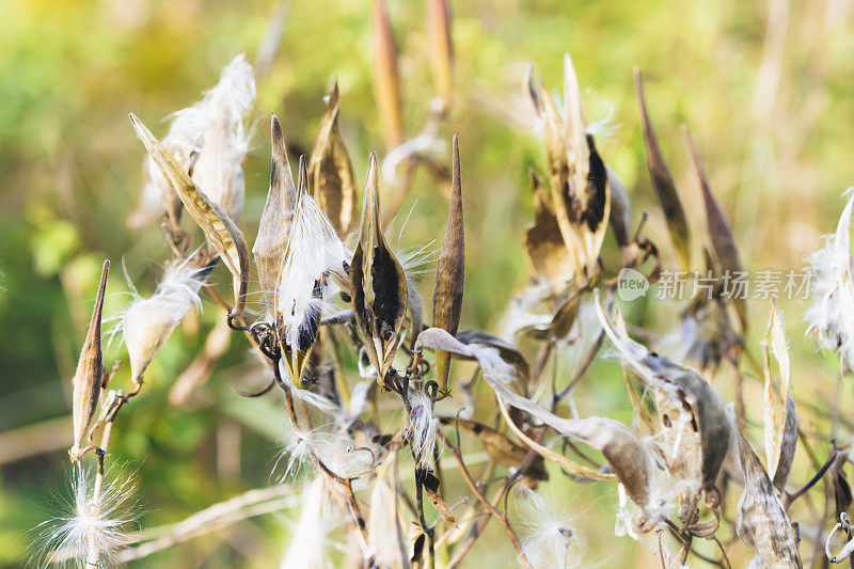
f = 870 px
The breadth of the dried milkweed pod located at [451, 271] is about 0.4 inches.
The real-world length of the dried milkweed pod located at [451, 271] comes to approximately 3.5 inches.
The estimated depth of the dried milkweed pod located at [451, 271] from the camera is 11.9 inches.
